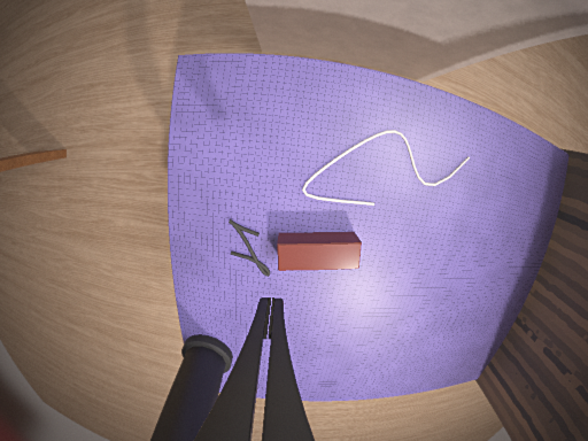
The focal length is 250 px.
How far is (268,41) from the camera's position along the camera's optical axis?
777 mm

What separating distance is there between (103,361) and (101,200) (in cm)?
149.3

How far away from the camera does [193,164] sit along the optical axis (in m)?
0.290

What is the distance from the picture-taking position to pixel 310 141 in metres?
0.284

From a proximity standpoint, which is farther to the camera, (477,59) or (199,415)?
(477,59)

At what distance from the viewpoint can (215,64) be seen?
252 millimetres

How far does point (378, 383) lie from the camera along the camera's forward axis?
0.421 meters

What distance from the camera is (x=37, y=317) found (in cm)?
138.9

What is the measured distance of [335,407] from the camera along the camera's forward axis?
1.598 metres

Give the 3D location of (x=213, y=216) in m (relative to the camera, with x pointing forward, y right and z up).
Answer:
(0.310, -0.103, 0.005)

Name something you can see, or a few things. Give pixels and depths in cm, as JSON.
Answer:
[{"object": "block", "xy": [318, 250], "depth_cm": 28.4}]

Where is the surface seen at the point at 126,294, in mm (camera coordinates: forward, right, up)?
(1253, -1012, -449)

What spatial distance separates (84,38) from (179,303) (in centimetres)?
156.7

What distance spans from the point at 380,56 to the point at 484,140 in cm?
70.5

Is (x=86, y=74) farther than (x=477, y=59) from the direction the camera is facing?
Yes

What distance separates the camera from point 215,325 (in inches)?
14.36

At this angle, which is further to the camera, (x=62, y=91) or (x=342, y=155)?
(x=62, y=91)

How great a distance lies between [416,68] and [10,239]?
2981 mm
